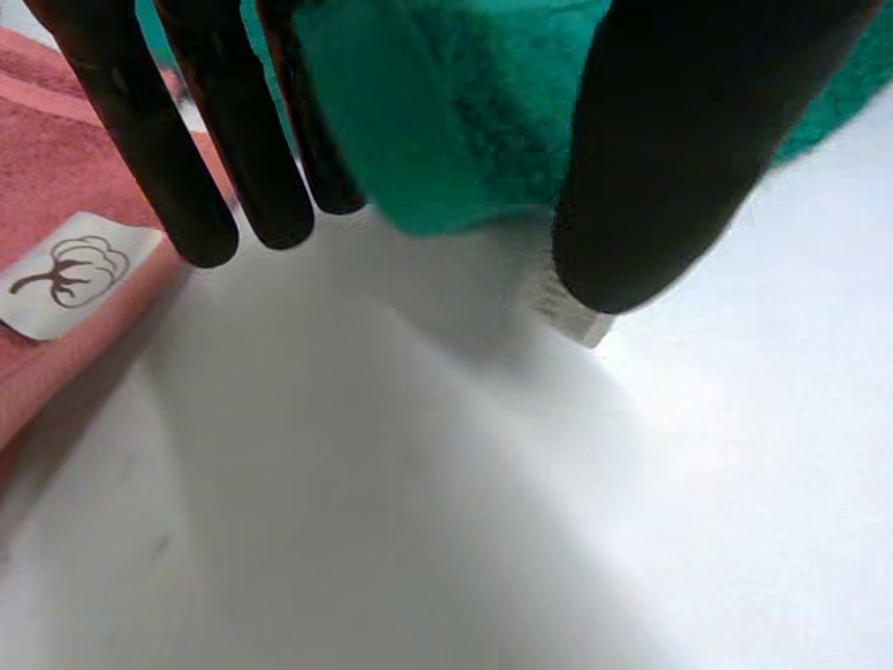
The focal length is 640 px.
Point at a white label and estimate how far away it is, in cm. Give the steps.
Pixel: (55, 274)
Endpoints: (5, 324), (132, 227)
Size in the image = √((132 − 5)² + (324 − 227)²) = 160 px
True size ≈ 4.9 cm
Depth = focal length × true size / size in the image = 640 × 4.9 / 160 = 19.6 cm
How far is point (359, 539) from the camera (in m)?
0.13
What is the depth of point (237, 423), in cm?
15.5
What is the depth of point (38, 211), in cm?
20.9
